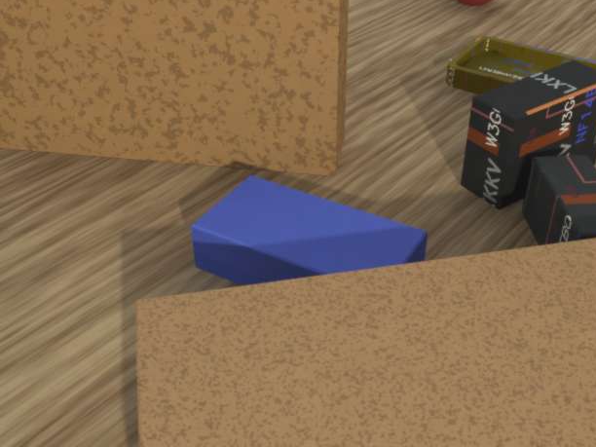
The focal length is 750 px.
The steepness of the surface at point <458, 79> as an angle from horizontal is 90°.
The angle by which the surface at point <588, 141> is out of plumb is 0°.
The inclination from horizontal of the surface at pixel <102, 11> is 90°.
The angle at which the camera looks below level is 37°.
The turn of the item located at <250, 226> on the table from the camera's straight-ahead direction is 59°.
